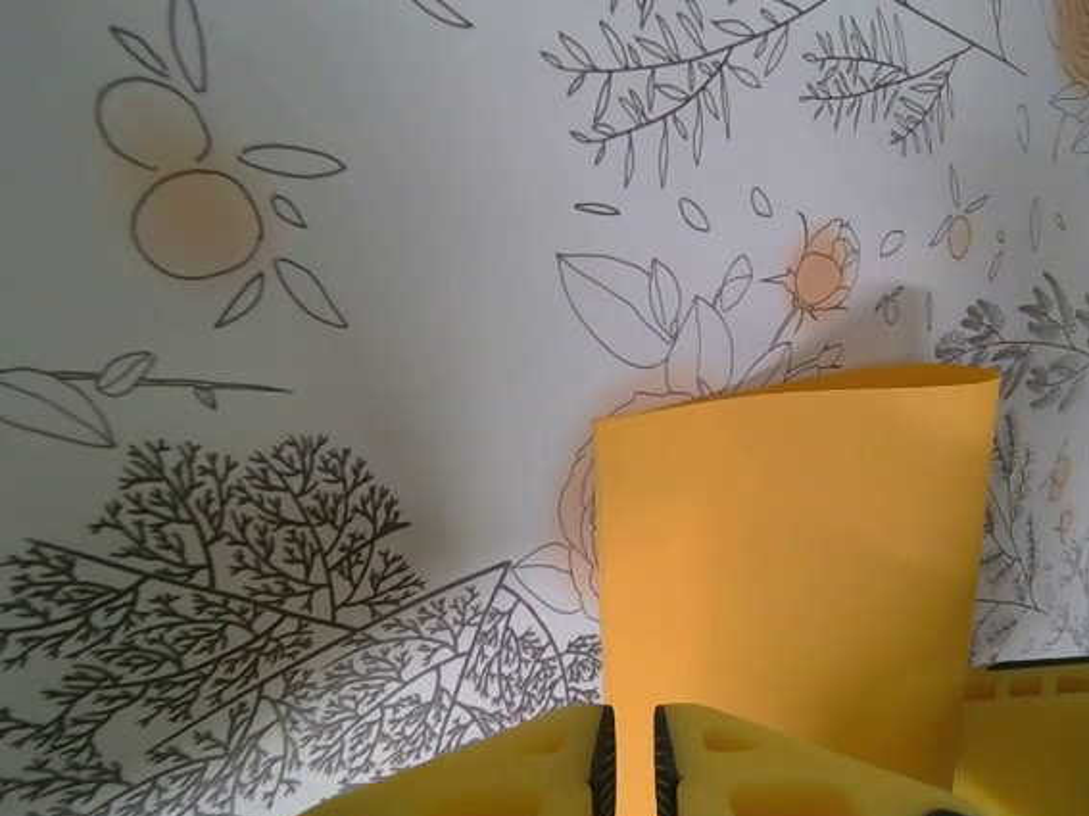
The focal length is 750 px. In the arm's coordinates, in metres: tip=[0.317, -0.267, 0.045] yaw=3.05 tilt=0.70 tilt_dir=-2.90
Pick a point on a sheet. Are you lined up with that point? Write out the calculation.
Sheet: pixel (788, 557)
Where the gripper would land, going straight down: (513, 648)
Gap right in the image ~ 0.051 m
Gap up in the image ~ 0.006 m
Image right, in the arm's axes = (cos(yaw), sin(yaw)) = (cos(3.05), sin(3.05)) = (-0.996, 0.091)
Image up, in the arm's axes = (-sin(yaw), cos(yaw)) = (-0.091, -0.996)
Move = gap right * image right + gap up * image up = 0.051 * (-0.996, 0.091) + 0.006 * (-0.091, -0.996) = (-0.051, -0.001) m
Goal = tip + move = (0.317, -0.267) + (-0.051, -0.001) = (0.266, -0.268) m
Length of the move = sqrt((-0.051)**2 + (-0.001)**2) = 0.051 m
Lined up (within 0.02 m)? 0.051 >= 0.02, so no
